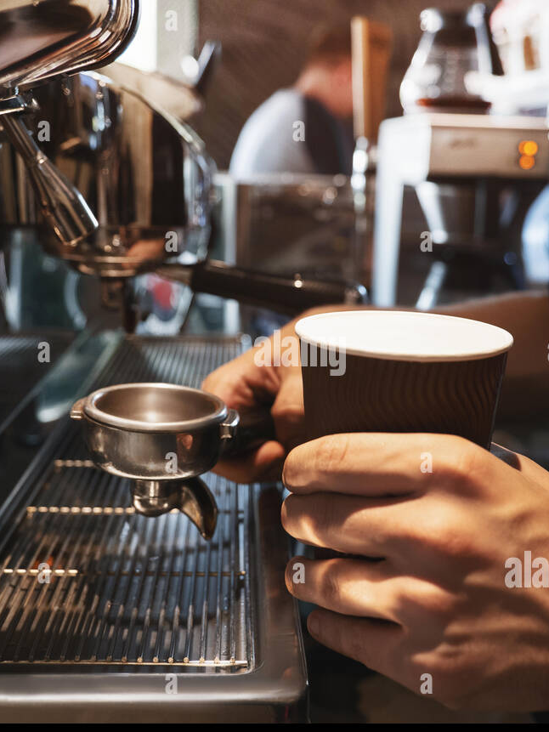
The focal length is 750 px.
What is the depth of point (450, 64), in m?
1.792
